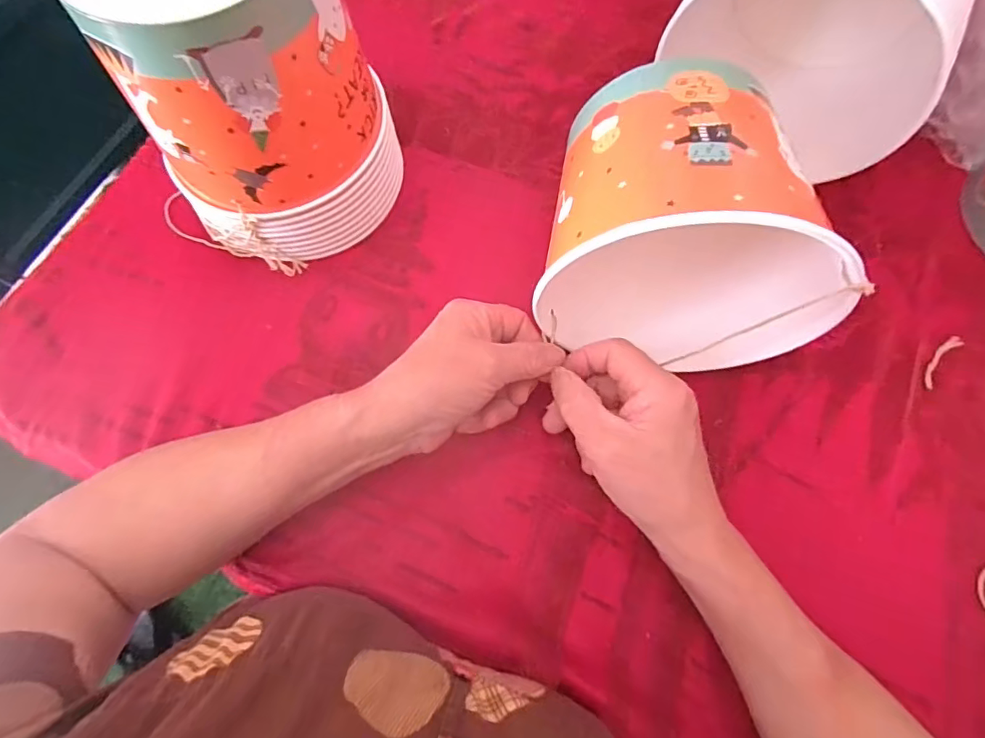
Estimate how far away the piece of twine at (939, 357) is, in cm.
35.7
